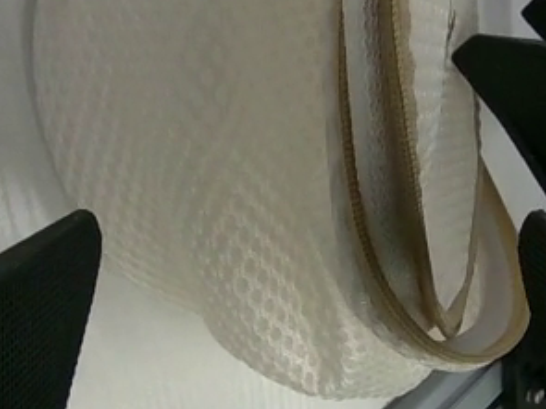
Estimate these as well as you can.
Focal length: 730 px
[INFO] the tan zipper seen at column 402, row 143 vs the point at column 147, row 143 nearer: The tan zipper seen at column 402, row 143.
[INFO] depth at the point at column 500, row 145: 13.5 inches.
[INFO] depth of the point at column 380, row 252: 5.4 inches.
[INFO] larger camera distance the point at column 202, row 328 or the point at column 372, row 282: The point at column 202, row 328.
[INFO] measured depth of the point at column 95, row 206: 7.4 inches.
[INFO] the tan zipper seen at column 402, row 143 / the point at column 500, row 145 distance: 9.3 inches.
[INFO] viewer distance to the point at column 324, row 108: 5.1 inches.
